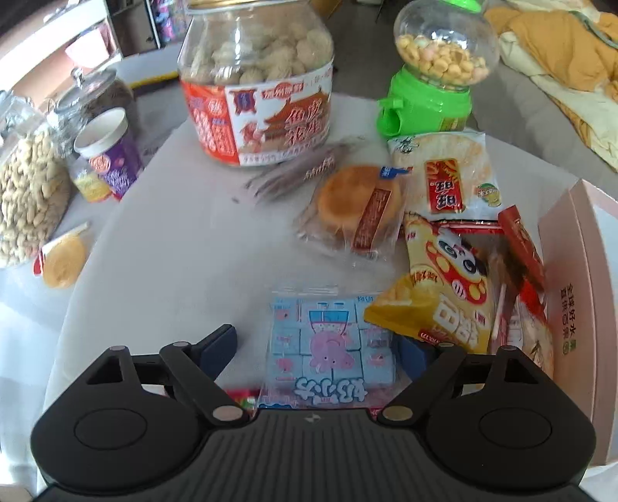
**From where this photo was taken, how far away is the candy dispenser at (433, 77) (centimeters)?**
16.8 cm.

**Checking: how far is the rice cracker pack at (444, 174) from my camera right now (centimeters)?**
17.5 cm.

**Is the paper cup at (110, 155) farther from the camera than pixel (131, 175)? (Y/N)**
N.

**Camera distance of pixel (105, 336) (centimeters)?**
14.9 cm.

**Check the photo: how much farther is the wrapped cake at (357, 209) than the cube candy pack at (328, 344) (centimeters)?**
2.4 cm.

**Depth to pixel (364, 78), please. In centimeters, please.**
125.3 cm.

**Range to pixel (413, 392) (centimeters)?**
6.2 cm.

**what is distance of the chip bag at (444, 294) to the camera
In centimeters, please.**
13.6 cm.

